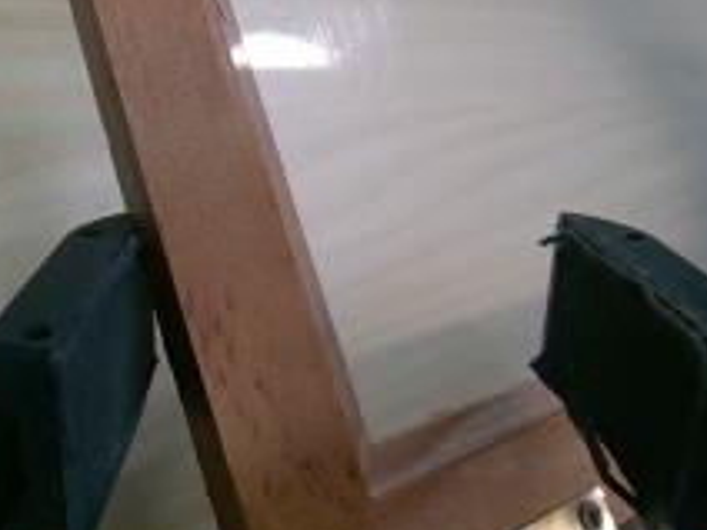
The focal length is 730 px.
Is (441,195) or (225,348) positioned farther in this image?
(441,195)

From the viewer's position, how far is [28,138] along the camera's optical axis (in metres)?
0.136

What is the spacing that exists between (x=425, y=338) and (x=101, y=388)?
10.5cm

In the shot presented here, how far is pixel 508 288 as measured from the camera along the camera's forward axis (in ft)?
0.635

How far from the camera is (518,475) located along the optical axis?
9.2cm

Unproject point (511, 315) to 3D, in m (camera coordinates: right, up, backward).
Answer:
(0.040, -0.013, -0.190)

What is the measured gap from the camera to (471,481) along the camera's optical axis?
0.089m

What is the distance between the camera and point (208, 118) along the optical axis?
0.089 meters

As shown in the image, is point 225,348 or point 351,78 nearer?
point 225,348

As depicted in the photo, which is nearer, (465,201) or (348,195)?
(348,195)

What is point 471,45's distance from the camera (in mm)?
229

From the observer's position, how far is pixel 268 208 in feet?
0.292

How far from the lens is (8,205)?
129 millimetres

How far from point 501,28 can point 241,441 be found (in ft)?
0.658

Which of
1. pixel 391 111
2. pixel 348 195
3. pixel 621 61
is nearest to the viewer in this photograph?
pixel 348 195

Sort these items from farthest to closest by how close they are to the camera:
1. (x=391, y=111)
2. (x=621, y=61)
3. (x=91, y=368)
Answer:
(x=621, y=61)
(x=391, y=111)
(x=91, y=368)

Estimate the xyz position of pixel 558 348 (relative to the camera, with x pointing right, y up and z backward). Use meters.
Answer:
(0.026, -0.011, -0.097)

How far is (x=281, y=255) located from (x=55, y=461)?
0.113 feet

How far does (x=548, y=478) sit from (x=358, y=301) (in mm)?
76

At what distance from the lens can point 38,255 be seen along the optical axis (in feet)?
0.421

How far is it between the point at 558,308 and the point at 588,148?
0.158 metres

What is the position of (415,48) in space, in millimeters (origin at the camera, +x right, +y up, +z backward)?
(18, 64, -212)

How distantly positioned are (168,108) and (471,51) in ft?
0.524
